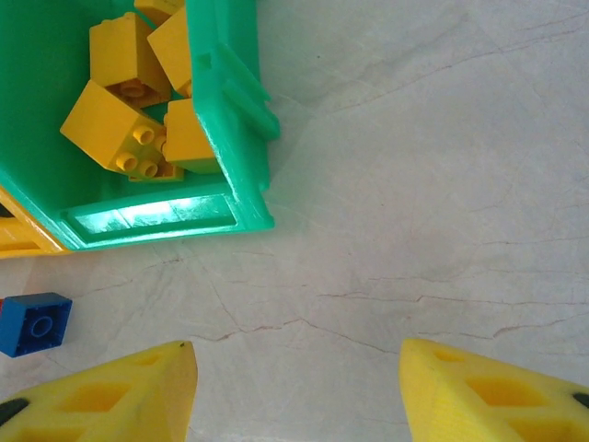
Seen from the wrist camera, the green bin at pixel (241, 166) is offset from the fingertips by 2.1 cm left.
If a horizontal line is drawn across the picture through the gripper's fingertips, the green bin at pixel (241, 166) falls above it.
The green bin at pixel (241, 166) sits 14.4 cm from the camera.
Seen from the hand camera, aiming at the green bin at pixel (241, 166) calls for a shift up.
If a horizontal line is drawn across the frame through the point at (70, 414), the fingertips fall above it.
